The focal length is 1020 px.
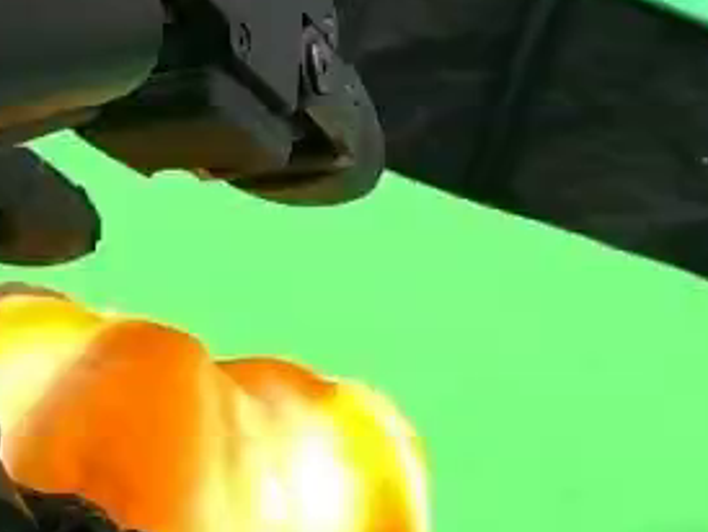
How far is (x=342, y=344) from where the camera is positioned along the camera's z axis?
31.4cm

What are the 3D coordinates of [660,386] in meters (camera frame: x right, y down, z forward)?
(0.097, 0.040, 0.346)

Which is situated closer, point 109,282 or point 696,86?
point 109,282

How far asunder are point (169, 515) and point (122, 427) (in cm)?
1.5

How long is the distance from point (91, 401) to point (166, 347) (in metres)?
0.02

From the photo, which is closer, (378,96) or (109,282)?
(109,282)

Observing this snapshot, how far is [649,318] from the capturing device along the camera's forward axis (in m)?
0.41

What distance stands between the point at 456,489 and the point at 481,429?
3.7cm

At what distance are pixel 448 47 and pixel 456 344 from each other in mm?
607

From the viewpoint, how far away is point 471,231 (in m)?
0.46

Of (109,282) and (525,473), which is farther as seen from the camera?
(109,282)

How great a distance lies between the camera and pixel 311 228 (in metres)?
0.41

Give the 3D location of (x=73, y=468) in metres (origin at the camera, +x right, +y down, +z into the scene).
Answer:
(-0.038, 0.028, 0.133)

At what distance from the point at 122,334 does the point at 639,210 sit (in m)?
0.81

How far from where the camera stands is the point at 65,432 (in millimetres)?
137

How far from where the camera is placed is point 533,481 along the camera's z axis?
0.859 ft

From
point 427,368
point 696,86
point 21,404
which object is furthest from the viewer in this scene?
point 696,86

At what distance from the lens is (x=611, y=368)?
1.149 ft

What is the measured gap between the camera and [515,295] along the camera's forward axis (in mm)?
397

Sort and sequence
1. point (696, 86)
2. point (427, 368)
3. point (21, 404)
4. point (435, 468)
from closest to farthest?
1. point (21, 404)
2. point (435, 468)
3. point (427, 368)
4. point (696, 86)

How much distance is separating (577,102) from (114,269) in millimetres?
638

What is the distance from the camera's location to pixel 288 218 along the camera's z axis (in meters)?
0.42

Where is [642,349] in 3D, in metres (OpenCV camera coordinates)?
(0.099, 0.030, 0.374)
